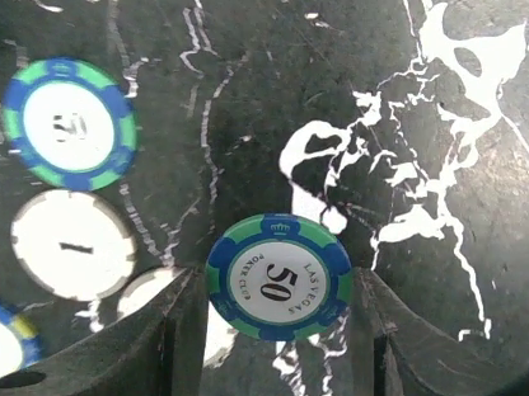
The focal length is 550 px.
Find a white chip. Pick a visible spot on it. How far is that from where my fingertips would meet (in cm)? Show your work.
Where the fingertips would meet: at (278, 281), depth ≈ 14.9 cm
White chip: at (71, 241), depth ≈ 17.9 cm
Forward = object depth - fingertip depth = 17.9 - 14.9 = 3.0 cm
Right of the fingertips ≈ -6.9 cm
Down from the fingertips ≈ -0.9 cm
Distance = √(forward² + right² + down²) = √(3.0² + (-6.9)² + (-0.9)²) = 7.6 cm
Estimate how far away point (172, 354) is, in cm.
9.5
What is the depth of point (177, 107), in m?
0.159
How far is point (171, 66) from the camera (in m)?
0.154
